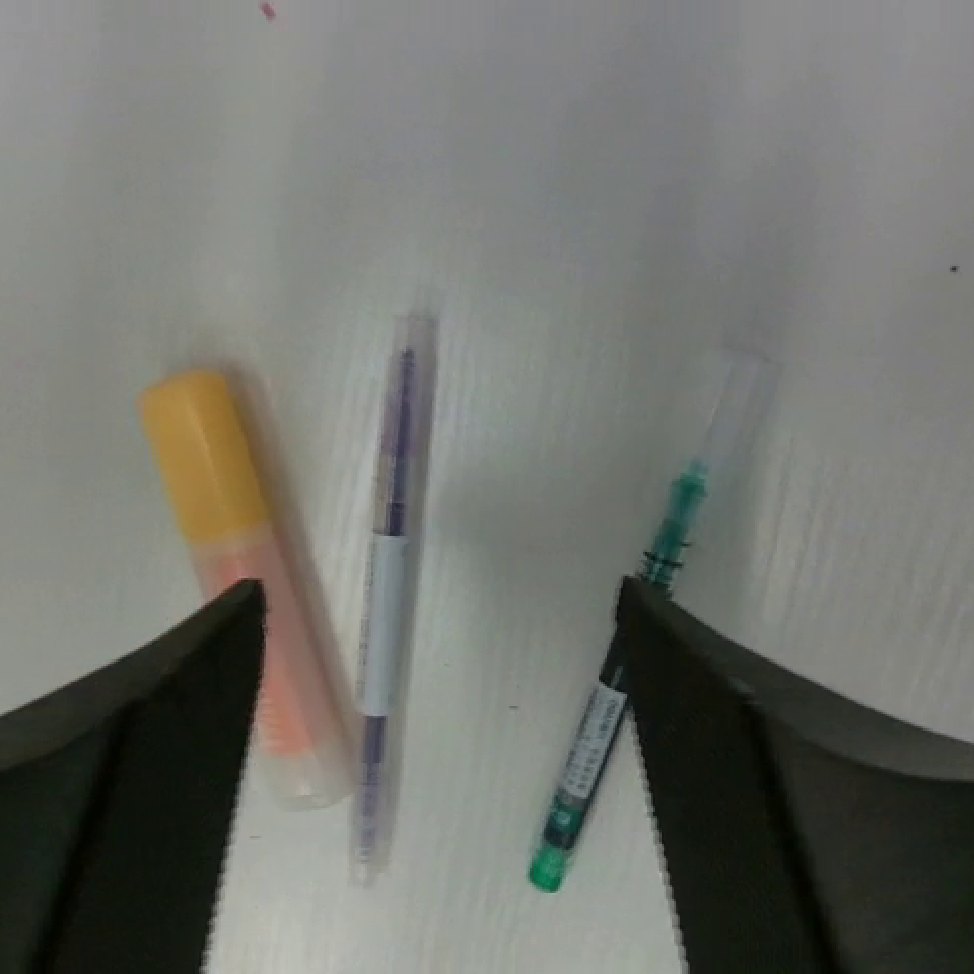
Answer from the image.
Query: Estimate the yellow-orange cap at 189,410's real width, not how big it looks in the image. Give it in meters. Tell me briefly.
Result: Measured across, the yellow-orange cap at 189,410 comes to 0.022 meters.
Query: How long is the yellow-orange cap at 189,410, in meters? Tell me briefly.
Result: The longest side of the yellow-orange cap at 189,410 is approximately 0.042 meters.
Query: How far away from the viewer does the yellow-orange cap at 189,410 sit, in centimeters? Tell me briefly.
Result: Looking through the camera, the yellow-orange cap at 189,410 is about 19.8 centimeters away.
